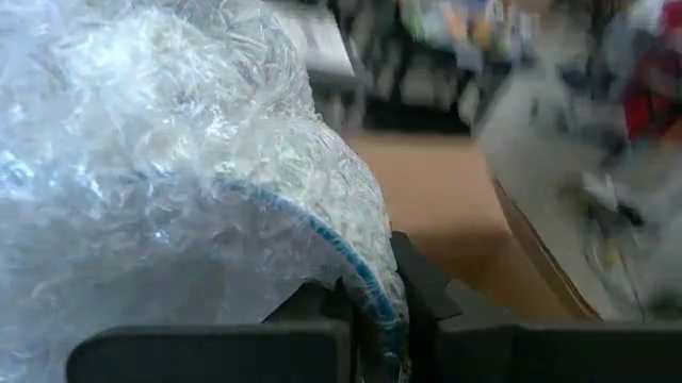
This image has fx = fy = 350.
[request] i need the depth for the spot at pixel (314,225)
[reply] 7.1 cm
[request] Work out which of the spot at pixel (595,115) and the spot at pixel (62,222) is closer to the camera.
[reply] the spot at pixel (62,222)
[request] Which is nearer to us in this shot, the wrap located at (160,160) or the spot at pixel (588,269)?
[reply] the wrap located at (160,160)
[request] camera to the spot at pixel (200,184) distance pls
[reply] 6.8 cm
[request] the depth at the spot at pixel (185,142)?
[reply] 7.0 cm
